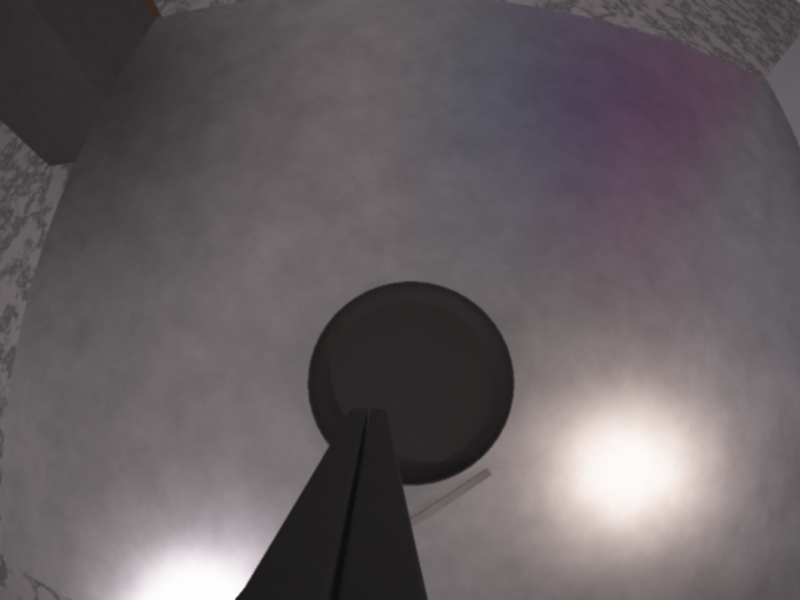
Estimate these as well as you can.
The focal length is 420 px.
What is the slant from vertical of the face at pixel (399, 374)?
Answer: 90 deg
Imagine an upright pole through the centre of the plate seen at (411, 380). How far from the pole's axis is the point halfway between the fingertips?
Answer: 4.5 centimeters
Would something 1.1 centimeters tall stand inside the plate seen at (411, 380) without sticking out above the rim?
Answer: yes
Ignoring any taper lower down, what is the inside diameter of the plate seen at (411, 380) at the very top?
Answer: 20.1 centimeters
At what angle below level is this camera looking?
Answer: 73 deg
